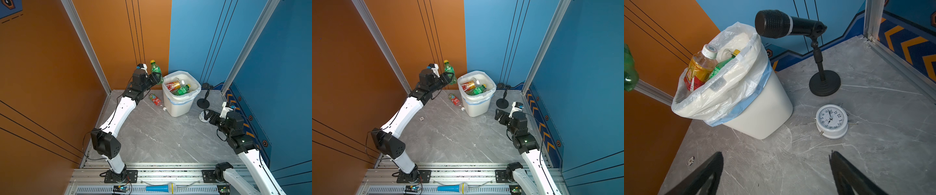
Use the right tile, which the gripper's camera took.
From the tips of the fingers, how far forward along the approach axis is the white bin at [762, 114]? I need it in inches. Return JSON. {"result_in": 7.7}
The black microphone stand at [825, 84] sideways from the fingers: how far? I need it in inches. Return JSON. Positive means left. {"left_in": -7.3}
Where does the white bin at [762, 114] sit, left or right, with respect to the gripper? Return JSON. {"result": "left"}
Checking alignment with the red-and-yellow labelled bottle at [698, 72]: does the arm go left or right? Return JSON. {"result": "left"}
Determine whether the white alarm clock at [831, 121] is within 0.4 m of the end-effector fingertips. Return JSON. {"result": true}
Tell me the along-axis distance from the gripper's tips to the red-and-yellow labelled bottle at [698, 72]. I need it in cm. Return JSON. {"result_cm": 20.1}
